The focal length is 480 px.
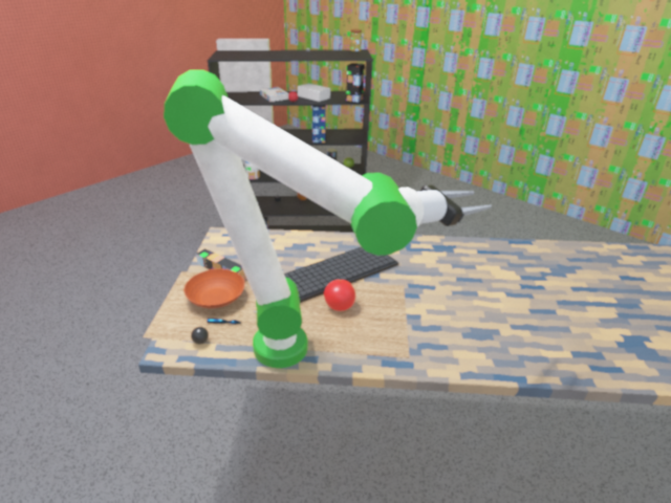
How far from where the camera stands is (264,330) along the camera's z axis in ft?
3.382

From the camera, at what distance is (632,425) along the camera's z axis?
6.828 feet

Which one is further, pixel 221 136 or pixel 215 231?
pixel 215 231

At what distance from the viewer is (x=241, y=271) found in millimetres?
1340

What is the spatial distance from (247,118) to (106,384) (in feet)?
6.118

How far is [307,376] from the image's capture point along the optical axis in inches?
42.49

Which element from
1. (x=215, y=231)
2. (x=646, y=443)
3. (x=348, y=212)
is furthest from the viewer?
(x=646, y=443)

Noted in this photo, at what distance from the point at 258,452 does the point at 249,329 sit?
0.941 meters

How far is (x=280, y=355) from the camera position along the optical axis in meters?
1.074

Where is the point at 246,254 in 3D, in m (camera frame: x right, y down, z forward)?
(-0.176, 0.005, 0.940)

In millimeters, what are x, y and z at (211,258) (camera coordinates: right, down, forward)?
(-365, 20, 1387)

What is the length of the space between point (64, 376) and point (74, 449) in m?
0.438

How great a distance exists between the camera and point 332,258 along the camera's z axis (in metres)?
1.445

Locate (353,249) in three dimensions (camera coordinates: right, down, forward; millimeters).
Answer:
(55, -5, 1491)

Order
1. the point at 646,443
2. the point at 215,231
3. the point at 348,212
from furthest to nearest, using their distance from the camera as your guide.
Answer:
the point at 646,443 > the point at 215,231 > the point at 348,212

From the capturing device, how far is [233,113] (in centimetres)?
77.3

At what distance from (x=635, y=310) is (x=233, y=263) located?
3.565ft

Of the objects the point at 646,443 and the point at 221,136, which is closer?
the point at 221,136

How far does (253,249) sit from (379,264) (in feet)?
1.860

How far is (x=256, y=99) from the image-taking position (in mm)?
2767

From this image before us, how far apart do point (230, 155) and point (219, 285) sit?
58.0 centimetres

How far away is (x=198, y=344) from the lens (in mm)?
1132
